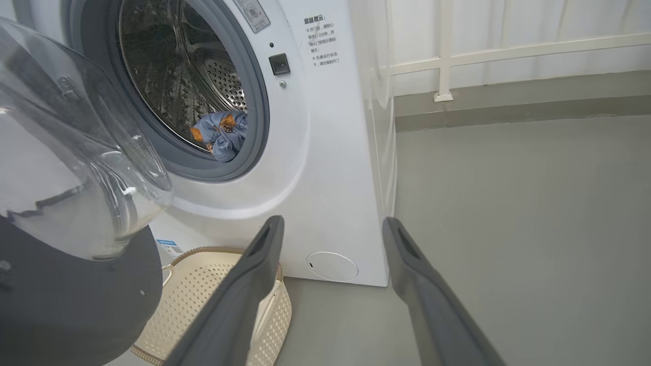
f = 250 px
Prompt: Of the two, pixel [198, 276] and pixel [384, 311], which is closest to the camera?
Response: pixel [384, 311]

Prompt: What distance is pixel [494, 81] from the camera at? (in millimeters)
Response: 1012

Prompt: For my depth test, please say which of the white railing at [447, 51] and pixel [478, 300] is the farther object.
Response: white railing at [447, 51]

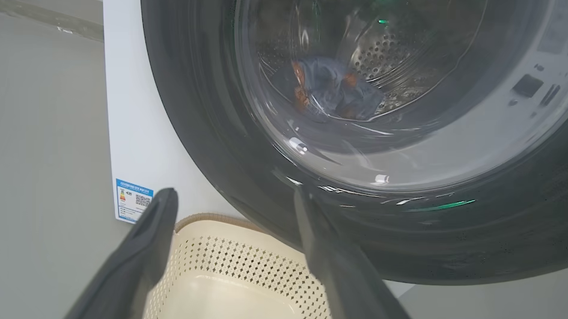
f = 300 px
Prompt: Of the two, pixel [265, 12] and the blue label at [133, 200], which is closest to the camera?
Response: pixel [265, 12]

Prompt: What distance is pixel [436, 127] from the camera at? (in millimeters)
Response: 379

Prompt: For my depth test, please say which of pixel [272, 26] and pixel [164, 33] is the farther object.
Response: pixel [272, 26]

